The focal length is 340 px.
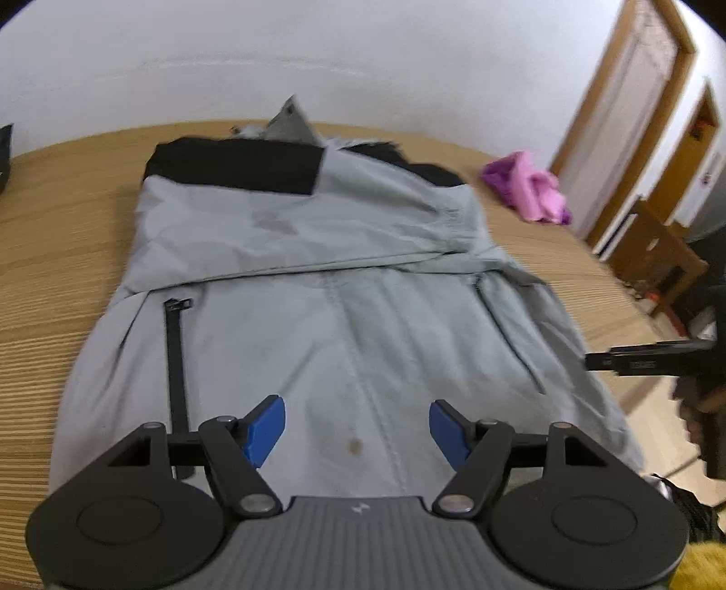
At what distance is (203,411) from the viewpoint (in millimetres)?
247

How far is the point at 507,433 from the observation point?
0.090 m

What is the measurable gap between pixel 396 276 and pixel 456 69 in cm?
73.4

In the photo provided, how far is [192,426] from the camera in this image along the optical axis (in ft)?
0.777

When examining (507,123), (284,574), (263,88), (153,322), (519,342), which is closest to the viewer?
(284,574)

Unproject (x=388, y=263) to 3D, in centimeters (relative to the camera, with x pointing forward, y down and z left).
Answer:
(39.9, -6.7, -3.1)

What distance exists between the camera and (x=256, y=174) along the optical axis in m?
0.393

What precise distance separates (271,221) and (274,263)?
64mm

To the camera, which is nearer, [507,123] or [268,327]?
[268,327]

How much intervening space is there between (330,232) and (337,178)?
99mm

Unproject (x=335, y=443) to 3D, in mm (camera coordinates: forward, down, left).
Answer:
(259, 100, 22)

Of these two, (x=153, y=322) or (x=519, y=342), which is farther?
(x=519, y=342)

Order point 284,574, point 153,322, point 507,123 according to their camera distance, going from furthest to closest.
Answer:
point 507,123, point 153,322, point 284,574

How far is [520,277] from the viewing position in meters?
0.466

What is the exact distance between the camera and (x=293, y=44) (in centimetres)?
54.1

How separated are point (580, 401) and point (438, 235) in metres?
0.284

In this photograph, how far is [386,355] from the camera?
0.329 m

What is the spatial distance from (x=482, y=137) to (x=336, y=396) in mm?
999

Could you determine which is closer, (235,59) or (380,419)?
(380,419)

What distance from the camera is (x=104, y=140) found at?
1.568ft

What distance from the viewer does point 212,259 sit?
320 mm

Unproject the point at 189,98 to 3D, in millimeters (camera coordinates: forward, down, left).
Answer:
(545, -477, 374)

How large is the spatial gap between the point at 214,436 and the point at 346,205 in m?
0.386
